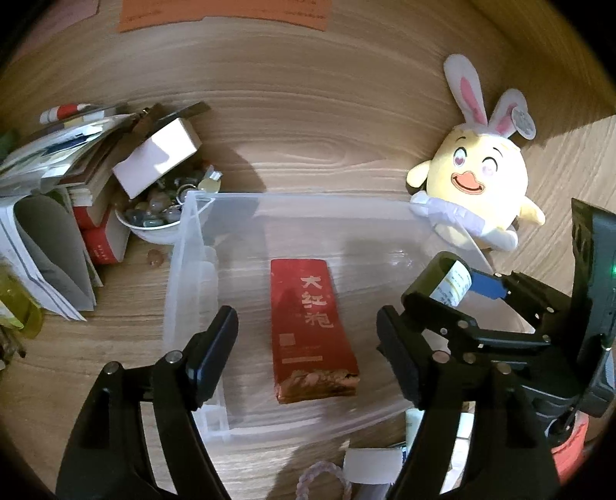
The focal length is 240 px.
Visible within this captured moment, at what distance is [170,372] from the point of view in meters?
0.06

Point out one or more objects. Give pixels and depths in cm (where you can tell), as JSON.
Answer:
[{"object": "yellow plush chick", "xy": [477, 181], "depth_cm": 23.0}, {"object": "red tea packet", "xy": [312, 327], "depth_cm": 17.1}, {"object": "white box", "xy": [158, 162], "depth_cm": 15.1}, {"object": "bottle", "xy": [443, 285], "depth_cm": 15.0}, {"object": "clear plastic bin", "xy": [300, 196]}]

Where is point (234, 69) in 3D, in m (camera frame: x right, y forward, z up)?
(-0.071, 0.172, 0.175)

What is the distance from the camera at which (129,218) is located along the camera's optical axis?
15.9 centimetres

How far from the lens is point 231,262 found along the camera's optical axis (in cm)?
21.2

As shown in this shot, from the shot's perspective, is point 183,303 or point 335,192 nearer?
point 183,303

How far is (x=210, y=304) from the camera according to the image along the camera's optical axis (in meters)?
0.17

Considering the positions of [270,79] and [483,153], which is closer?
[270,79]

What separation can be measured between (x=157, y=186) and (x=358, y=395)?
9.46 inches

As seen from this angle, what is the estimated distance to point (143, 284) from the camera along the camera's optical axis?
0.590 feet

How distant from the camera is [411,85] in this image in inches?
8.99

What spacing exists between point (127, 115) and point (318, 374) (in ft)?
0.79

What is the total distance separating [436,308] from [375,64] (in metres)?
0.26

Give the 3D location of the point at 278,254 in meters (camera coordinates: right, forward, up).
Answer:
(-0.028, 0.224, -0.004)

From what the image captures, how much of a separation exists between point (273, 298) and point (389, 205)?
0.13 metres

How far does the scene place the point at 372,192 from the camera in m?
0.35

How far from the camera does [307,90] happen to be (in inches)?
8.34

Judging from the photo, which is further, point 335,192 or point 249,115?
point 335,192
